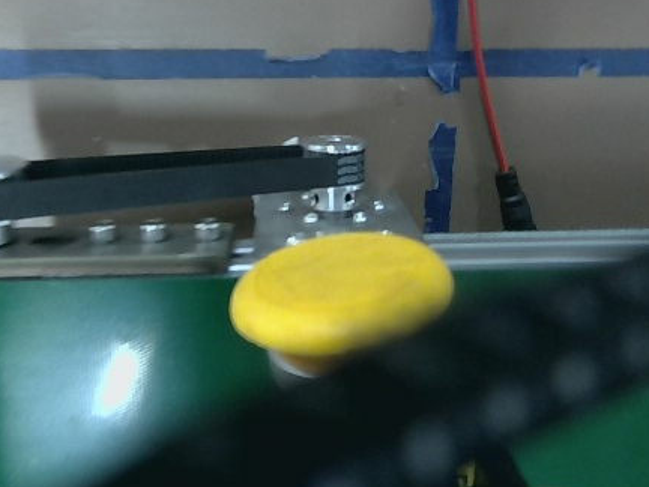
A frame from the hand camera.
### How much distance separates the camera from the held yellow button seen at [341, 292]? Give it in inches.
Somewhere near 6.2 inches.

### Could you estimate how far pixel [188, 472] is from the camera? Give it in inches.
It's about 4.8 inches away.

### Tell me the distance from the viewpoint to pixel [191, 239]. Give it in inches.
7.6 inches, roughly.

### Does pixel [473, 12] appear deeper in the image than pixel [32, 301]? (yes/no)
Yes.

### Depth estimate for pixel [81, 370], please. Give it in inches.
Approximately 7.7 inches.

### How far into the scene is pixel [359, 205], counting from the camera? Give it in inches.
About 8.9 inches from the camera.

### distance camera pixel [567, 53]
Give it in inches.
Roughly 9.6 inches from the viewpoint.

